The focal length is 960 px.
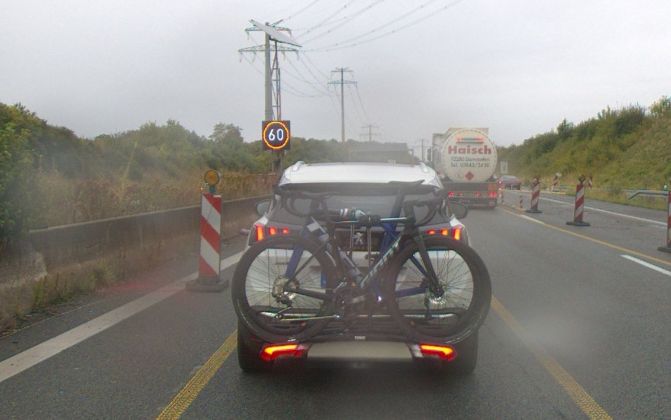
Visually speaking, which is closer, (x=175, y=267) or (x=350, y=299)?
(x=350, y=299)

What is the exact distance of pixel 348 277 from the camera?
256 inches

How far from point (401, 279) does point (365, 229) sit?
40 cm

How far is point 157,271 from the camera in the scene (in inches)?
580

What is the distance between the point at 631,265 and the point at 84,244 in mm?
8834

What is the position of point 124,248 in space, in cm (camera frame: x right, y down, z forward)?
(-302, 52, 1397)

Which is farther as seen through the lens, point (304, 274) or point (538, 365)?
point (538, 365)

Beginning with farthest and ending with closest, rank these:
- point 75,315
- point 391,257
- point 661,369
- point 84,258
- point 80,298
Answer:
point 84,258 → point 80,298 → point 75,315 → point 661,369 → point 391,257

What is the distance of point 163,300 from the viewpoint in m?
11.5

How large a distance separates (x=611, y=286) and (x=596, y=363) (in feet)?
17.7

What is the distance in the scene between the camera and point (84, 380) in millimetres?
7190

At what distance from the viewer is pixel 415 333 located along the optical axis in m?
6.07

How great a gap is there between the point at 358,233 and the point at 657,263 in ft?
36.9

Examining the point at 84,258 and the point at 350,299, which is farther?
the point at 84,258

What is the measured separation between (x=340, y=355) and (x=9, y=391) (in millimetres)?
2572

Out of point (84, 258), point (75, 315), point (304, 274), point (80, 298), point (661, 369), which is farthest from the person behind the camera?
point (84, 258)

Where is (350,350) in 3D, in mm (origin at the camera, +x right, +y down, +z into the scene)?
(97, 832, 5977)

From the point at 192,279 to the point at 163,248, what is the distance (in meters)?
2.07

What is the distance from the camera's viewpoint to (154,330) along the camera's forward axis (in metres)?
9.30

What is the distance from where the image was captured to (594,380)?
720cm

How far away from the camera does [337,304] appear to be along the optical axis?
607 centimetres

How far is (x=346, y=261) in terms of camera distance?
646cm

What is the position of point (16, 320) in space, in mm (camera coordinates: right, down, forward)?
(-3159, 1038, 9739)
